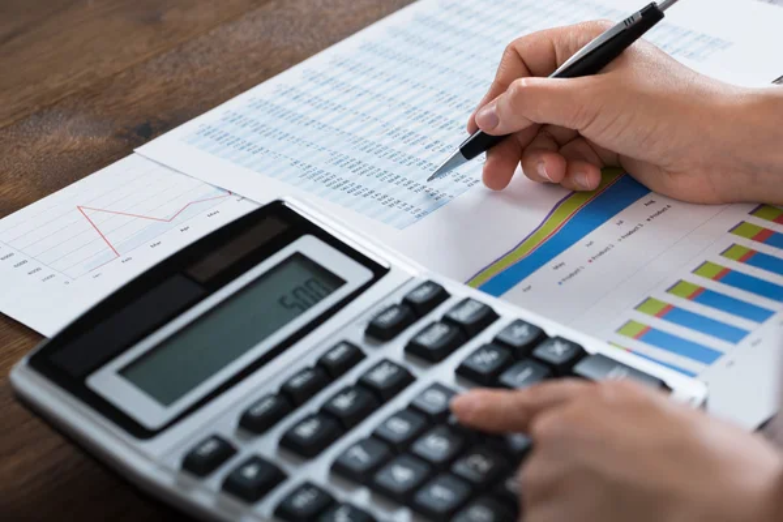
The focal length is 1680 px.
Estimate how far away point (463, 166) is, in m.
0.648
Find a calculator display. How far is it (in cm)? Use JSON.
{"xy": [231, 329], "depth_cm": 51.4}
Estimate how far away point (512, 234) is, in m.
0.594
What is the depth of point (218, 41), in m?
0.753
